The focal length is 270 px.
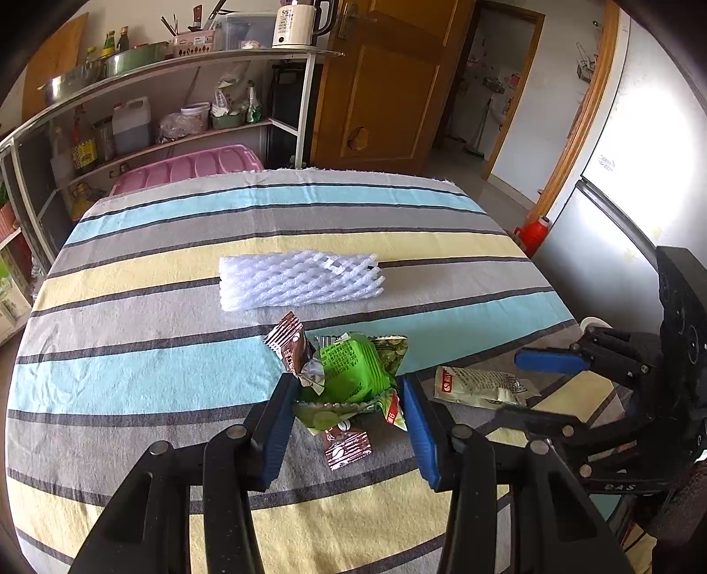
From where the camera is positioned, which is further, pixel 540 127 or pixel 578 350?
pixel 540 127

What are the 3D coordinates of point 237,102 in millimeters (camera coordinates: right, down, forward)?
(-452, -831, 785)

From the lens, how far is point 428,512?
0.11 meters

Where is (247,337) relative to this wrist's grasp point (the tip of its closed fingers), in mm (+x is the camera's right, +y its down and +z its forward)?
(-66, -16, 34)

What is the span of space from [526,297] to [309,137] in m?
1.09

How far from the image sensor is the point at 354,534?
102 millimetres

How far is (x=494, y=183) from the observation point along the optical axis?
2120 millimetres

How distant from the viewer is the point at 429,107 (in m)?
1.13

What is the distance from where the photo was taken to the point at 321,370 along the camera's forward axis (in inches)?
5.00

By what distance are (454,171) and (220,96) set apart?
2.00 meters

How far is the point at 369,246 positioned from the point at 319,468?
19.1cm

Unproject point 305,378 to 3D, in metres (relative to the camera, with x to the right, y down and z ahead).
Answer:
(-0.021, 0.032, 0.123)

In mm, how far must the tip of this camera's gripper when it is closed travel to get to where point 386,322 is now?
72

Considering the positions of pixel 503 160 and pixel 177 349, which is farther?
pixel 503 160

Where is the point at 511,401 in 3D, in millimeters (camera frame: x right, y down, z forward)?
(105, 61, 149)

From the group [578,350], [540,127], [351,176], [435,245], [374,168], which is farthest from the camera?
[540,127]

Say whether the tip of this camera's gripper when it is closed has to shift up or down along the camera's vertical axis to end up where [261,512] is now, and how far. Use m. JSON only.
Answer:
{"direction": "down", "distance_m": 0.066}

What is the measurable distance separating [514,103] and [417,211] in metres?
2.48

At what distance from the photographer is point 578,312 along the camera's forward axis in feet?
1.97

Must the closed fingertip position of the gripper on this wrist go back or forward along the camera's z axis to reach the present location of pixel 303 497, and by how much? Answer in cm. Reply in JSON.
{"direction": "back", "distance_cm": 1.9}

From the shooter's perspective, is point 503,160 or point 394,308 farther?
point 503,160

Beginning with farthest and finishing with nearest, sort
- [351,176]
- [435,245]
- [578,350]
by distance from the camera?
[351,176]
[435,245]
[578,350]

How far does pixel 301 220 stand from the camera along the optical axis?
256mm

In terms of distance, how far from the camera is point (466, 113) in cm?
240.1

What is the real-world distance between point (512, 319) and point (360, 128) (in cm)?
117.8

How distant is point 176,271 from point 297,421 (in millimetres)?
155

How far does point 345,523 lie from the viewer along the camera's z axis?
0.10 m
